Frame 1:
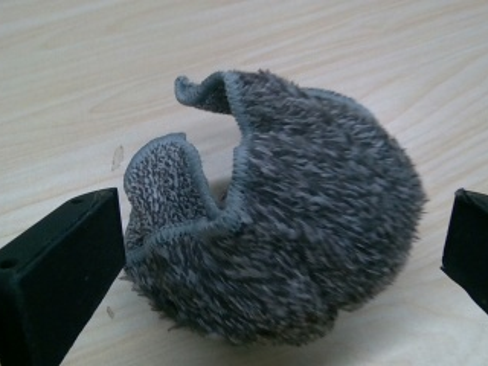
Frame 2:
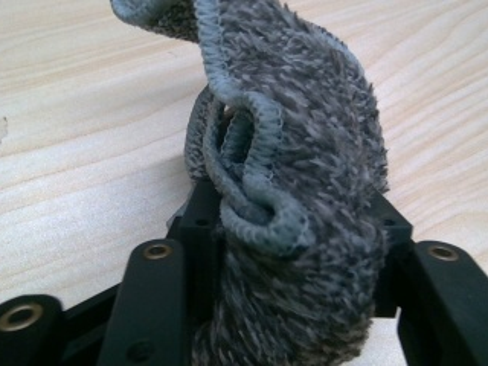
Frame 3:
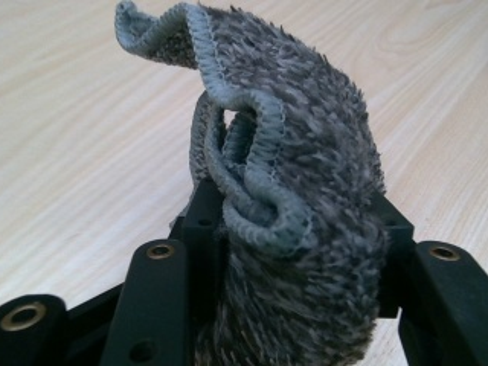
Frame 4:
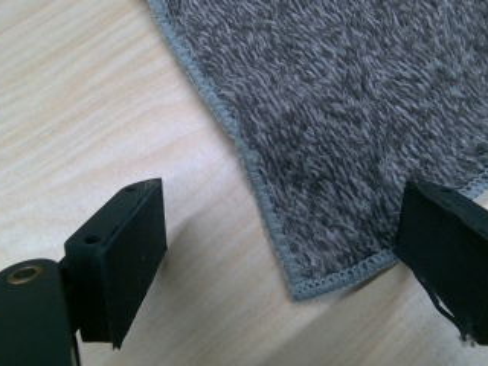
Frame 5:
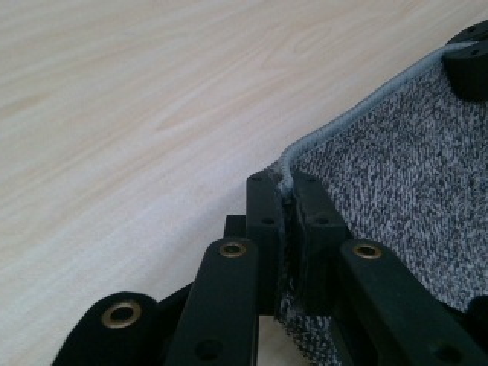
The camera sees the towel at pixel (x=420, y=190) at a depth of 0.146 m.
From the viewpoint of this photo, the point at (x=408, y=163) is 0.145 m away.
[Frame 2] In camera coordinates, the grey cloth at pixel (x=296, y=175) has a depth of 0.072 m.
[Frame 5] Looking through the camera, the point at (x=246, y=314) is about 0.055 m away.
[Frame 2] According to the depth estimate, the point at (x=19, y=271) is 0.118 m from the camera.
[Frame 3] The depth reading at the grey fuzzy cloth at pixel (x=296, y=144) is 0.072 m.
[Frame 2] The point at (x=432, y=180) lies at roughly 0.148 m from the camera.
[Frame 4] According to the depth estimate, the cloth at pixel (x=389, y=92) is 0.109 m from the camera.
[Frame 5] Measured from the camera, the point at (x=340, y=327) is 0.073 m away.
